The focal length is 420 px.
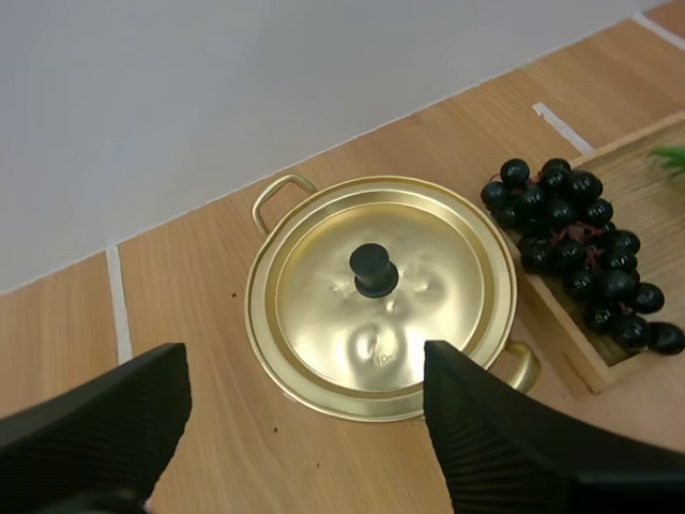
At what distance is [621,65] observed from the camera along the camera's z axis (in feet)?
1.386

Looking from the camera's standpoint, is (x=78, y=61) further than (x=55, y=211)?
No

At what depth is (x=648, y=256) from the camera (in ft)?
1.008

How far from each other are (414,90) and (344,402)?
0.320 metres

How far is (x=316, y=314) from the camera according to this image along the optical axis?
0.868 feet

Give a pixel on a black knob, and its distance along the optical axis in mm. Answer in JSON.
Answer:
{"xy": [375, 268], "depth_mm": 242}

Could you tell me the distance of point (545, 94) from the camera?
0.423m

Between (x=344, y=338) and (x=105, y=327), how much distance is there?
25.4 cm

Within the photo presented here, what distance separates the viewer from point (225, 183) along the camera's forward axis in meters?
0.422

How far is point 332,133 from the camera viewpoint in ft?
1.396

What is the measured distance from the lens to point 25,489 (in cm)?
6.1

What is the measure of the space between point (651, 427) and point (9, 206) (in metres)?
0.508

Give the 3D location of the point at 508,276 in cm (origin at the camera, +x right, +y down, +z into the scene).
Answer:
(9.7, 1.6, 25.2)

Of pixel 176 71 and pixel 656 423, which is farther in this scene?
pixel 176 71

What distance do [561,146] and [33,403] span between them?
52.0 centimetres

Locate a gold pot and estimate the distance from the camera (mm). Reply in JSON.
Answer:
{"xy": [381, 296], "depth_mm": 255}

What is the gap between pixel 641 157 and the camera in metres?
0.351

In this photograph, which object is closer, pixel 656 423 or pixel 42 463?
pixel 42 463

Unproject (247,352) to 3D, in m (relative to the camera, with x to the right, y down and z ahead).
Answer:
(-0.081, 0.083, 0.339)
